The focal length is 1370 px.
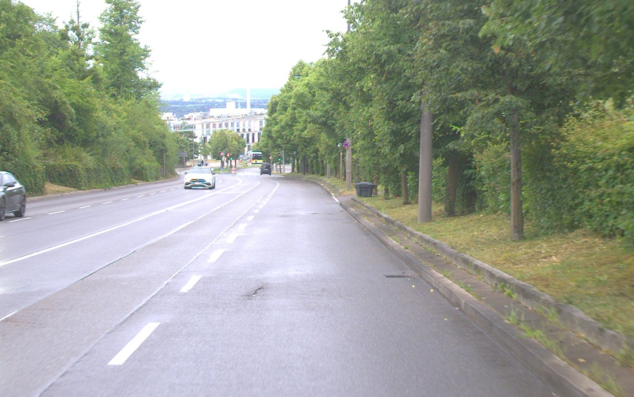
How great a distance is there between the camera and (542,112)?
19438 millimetres

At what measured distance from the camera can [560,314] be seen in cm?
1240

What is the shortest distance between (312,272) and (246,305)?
15.3 ft

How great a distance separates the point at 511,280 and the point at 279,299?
9.04 ft

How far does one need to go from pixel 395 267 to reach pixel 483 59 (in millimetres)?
3544

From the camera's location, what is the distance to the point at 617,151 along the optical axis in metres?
16.2

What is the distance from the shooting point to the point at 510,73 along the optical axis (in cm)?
2219

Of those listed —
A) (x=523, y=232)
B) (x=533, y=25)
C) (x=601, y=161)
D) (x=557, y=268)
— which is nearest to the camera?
(x=533, y=25)

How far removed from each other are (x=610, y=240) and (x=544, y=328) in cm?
606

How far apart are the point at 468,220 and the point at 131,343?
16244 mm

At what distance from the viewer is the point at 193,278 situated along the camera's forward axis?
757 inches

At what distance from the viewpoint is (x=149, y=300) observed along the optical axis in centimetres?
1595

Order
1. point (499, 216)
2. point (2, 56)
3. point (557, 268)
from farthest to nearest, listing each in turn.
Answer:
point (2, 56) > point (499, 216) > point (557, 268)

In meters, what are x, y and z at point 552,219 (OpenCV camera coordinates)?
(3.63, 0.32, 21.12)

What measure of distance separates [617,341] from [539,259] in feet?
24.6

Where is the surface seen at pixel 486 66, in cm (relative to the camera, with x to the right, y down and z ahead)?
(244, -189, 1974)

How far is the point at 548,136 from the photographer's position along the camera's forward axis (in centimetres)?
2035

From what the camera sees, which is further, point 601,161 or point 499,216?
point 499,216

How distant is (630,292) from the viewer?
12807 millimetres

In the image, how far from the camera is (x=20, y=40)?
6715 cm

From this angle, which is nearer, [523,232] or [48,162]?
[523,232]

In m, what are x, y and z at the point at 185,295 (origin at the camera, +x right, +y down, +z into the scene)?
(-1.59, 1.17, 16.61)

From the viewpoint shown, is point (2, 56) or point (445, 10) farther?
point (2, 56)
